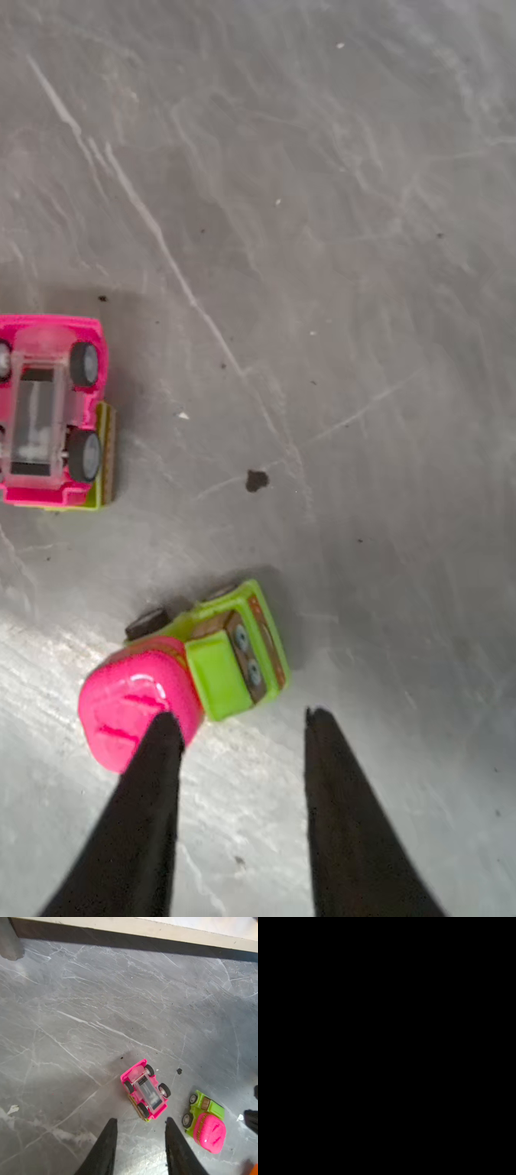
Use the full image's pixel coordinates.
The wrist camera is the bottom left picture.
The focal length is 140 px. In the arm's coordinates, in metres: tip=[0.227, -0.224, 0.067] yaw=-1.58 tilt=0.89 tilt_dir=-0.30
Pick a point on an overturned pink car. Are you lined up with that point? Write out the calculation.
Overturned pink car: at (144, 1090)
Spot straight below the gripper: (121, 1119)
Gap right in the picture ≈ 0.013 m
Gap up in the picture ≈ 0.023 m
Picture right, in the arm's axes = (cos(yaw), sin(yaw)) = (cos(-1.58), sin(-1.58)) = (-0.009, -1.000)
Picture up, in the arm's axes = (-sin(yaw), cos(yaw)) = (1.000, -0.009)
Move = gap right × picture right + gap up × picture up = 0.013 × (-0.009, -1.000) + 0.023 × (1.000, -0.009) = (0.023, -0.013) m
New position = tip + move = (0.227, -0.224) + (0.023, -0.013) = (0.250, -0.237) m
Length of the move = √(0.023² + (-0.013)²) = 0.026 m
Lined up (within 0.02 m)? 0.026 ≥ 0.02, so no
